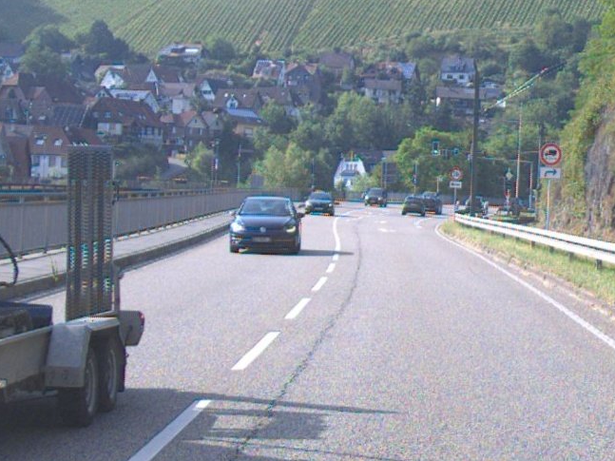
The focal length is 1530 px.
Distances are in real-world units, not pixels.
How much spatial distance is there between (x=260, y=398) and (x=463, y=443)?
2.67 m

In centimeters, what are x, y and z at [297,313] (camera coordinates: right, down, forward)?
(-11, 103, 2039)

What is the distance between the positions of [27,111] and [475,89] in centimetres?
6491

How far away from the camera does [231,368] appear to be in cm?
1407

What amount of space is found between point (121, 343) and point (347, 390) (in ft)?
6.41

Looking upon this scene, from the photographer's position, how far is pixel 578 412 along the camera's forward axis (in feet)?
36.0

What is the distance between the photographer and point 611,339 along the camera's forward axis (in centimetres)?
1667

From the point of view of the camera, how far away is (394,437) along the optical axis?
9.88 m

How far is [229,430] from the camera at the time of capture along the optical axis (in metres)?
10.3

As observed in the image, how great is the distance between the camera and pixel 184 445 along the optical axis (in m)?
9.72

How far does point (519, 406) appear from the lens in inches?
448

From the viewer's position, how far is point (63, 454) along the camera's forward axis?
9.46 metres

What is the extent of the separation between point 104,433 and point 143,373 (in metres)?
2.30

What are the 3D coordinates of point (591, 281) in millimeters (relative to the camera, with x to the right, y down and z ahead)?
(4484, 779, 23970)

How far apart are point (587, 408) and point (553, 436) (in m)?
1.36

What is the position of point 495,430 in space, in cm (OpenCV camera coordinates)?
(124, 127, 1015)

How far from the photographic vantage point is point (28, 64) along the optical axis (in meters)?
11.8
